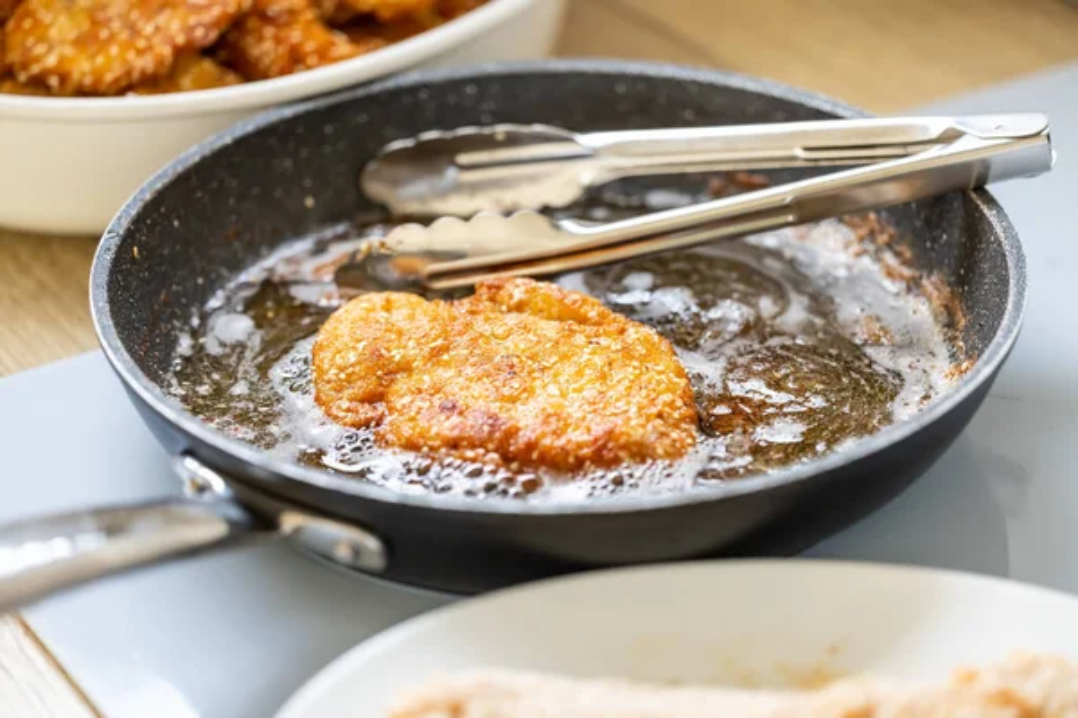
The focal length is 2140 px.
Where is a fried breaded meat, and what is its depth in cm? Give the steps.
Pixel: (507, 376)
Opposite edges: (313, 354), (694, 404)
Span in the image = sqrt((694 - 313)^2 + (404 - 354)^2) = 384 px
Physical span: about 11.4 cm
Distance = focal length * physical span / span in the image = 2140 * 11.4 / 384 = 63.5 cm
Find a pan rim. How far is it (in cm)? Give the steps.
Pixel: (514, 505)
Opposite edges: (90, 297), (1017, 325)
Span in the image = sqrt((1017 - 90)^2 + (325 - 297)^2) = 927 px
Physical span: about 25.5 cm
Distance = focal length * physical span / span in the image = 2140 * 25.5 / 927 = 58.9 cm
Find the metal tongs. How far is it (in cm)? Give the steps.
Pixel: (638, 153)
Opposite edges: (342, 266), (1048, 142)
Span in the image = sqrt((1048 - 342)^2 + (266 - 142)^2) = 717 px
Physical span: about 23.7 cm
Distance = focal length * physical span / span in the image = 2140 * 23.7 / 717 = 70.7 cm
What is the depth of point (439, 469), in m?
0.610
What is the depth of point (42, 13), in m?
0.743
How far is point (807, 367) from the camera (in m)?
0.666
